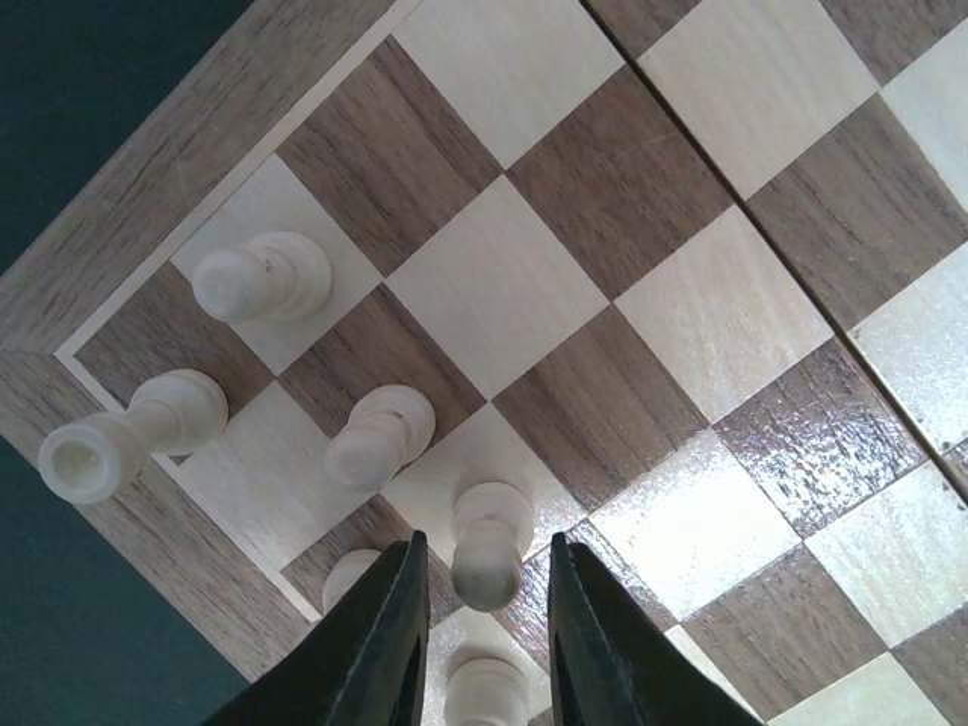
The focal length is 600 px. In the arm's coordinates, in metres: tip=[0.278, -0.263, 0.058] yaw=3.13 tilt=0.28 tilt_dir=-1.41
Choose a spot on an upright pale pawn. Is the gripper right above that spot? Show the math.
Upright pale pawn: pixel (487, 557)
Going straight down, the gripper lands at: (490, 571)
Gap right in the picture ≈ 0.000 m
Gap up in the picture ≈ 0.004 m
Picture right, in the arm's axes = (cos(yaw), sin(yaw)) = (cos(3.13), sin(3.13)) = (-1.000, 0.012)
Picture up, in the arm's axes = (-sin(yaw), cos(yaw)) = (-0.012, -1.000)
Move = gap right × picture right + gap up × picture up = 0.000 × (-1.000, 0.012) + 0.004 × (-0.012, -1.000) = (0.000, -0.004) m
Goal = tip + move = (0.278, -0.263) + (0.000, -0.004) = (0.278, -0.267) m
Length of the move = √(0.000² + (-0.004)²) = 0.004 m
Lined up (within 0.02 m)? 0.004 < 0.02, so yes
